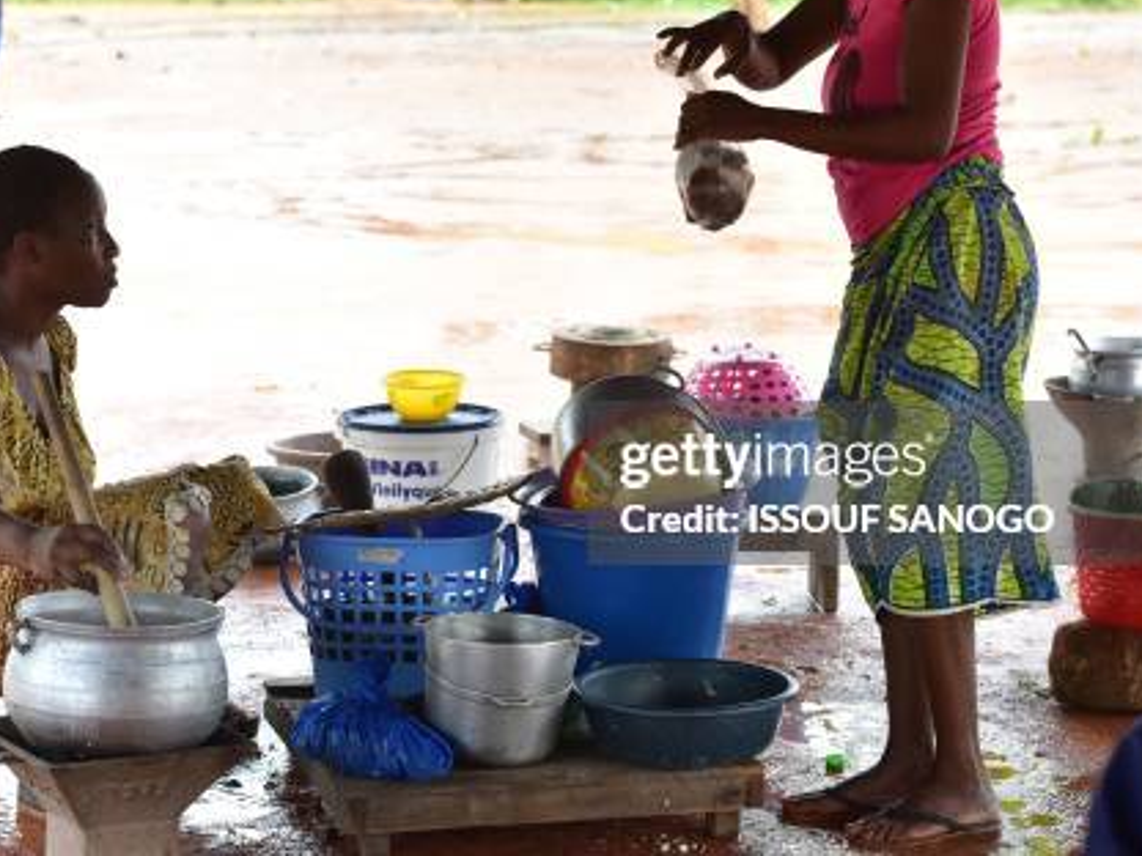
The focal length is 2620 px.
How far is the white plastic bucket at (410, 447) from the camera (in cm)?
587.1
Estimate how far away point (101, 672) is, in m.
3.914
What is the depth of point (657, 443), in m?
4.797
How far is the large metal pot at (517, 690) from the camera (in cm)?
432.8
